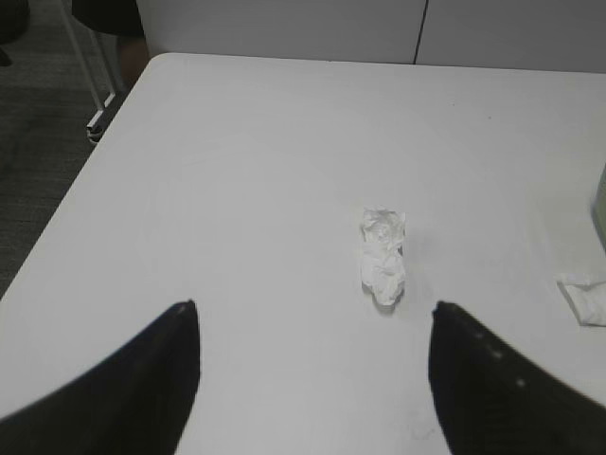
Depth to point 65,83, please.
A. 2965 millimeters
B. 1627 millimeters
B. 1627 millimeters

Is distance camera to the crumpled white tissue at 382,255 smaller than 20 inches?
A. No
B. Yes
B. Yes

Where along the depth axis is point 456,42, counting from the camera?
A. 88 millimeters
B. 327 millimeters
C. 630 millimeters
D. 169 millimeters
C. 630 millimeters

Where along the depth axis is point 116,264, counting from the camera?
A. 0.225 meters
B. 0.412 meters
B. 0.412 meters

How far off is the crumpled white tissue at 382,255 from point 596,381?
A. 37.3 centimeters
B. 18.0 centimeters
B. 18.0 centimeters

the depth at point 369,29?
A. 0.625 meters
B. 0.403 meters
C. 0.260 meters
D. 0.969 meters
A. 0.625 meters

